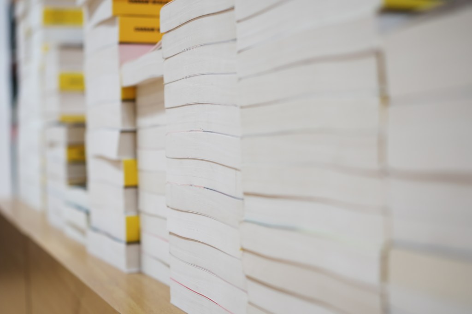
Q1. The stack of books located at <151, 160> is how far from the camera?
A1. about 90.4cm

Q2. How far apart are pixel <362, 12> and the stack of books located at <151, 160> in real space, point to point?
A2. about 38.4cm

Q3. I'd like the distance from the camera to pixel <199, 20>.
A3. about 75.1cm

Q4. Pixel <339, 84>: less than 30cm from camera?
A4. no

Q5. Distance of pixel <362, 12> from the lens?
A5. about 59.3cm

